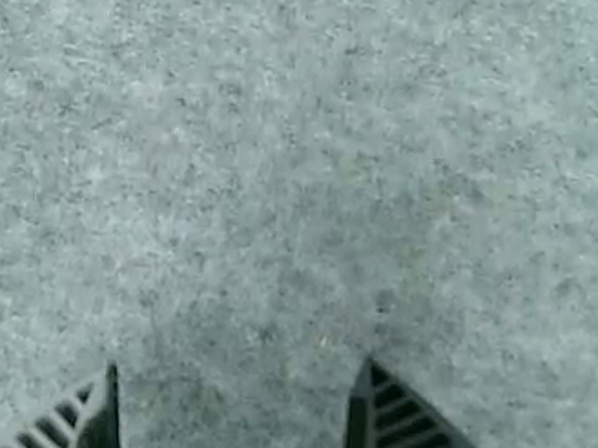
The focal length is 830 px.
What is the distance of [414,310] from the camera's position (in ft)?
0.613

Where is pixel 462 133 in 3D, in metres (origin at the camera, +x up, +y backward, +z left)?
(0.021, -0.203, -0.038)

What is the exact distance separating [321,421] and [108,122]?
80 millimetres

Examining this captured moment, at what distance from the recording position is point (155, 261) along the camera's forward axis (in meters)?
0.180

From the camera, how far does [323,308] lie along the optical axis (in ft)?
0.601

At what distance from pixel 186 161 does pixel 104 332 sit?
4.3cm

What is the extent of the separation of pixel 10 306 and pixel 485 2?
13.6 centimetres

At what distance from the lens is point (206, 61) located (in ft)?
0.644

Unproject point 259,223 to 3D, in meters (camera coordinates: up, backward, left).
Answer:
(0.000, -0.187, 0.009)

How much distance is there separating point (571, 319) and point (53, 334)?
113mm

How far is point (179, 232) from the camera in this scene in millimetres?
183

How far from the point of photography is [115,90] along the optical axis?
18.6 centimetres

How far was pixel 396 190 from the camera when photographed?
7.70 inches

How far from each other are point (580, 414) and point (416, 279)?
0.044m

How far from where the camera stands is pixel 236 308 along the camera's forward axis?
0.180 metres

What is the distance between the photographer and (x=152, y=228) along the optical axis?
182mm

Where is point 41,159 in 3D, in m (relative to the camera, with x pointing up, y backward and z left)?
(0.015, -0.181, 0.058)

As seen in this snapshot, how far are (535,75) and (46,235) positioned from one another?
0.123 m
